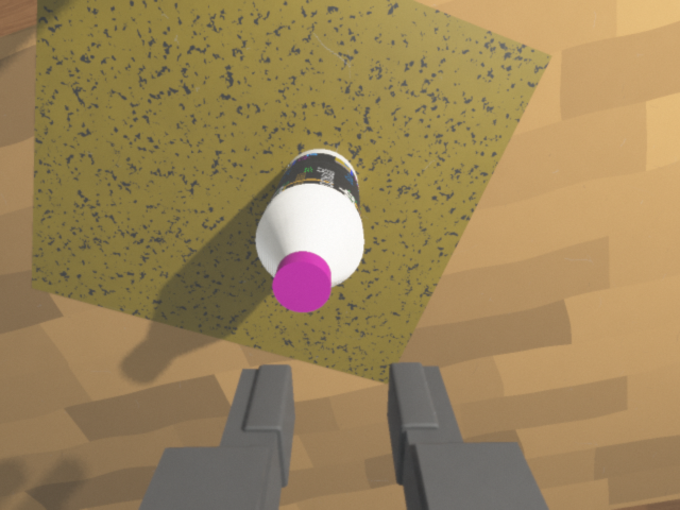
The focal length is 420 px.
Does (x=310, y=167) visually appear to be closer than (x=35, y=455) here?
Yes

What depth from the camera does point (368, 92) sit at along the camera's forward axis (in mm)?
342

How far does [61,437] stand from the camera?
518 millimetres

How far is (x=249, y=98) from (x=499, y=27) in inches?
8.00

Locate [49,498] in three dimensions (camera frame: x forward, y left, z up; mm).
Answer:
(570, 393, -330)

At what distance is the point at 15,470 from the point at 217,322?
374mm

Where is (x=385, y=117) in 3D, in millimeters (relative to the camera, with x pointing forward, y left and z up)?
(350, -38, 115)

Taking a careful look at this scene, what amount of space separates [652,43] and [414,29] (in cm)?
18.5

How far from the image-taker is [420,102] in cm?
34.5

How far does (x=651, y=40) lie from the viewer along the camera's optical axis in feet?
1.064

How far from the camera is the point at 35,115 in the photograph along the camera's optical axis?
0.352 meters

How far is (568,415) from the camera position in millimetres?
494

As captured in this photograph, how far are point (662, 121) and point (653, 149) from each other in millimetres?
23

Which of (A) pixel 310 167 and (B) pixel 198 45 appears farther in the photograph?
(B) pixel 198 45

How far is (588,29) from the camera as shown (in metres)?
0.321

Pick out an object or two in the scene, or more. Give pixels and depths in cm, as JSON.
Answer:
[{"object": "bottle", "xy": [311, 230], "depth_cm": 23.4}]

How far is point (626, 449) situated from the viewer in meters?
0.518
